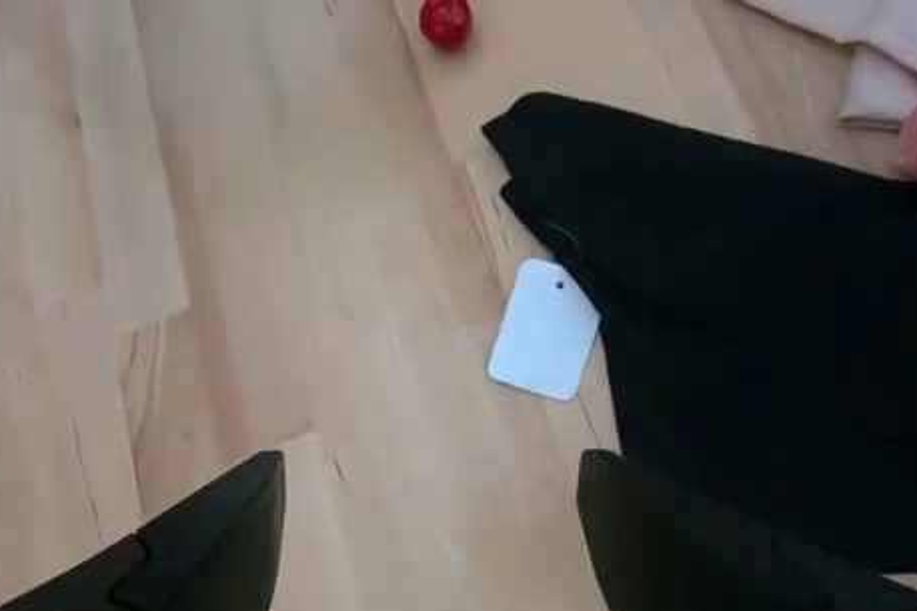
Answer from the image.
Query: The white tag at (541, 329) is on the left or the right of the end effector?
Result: right
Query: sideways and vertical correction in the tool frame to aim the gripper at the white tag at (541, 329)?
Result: right: 5.3 cm / down: 2.1 cm
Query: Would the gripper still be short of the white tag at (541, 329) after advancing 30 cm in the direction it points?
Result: no
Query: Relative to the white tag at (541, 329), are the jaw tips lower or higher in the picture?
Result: lower
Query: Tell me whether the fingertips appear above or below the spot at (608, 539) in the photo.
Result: above
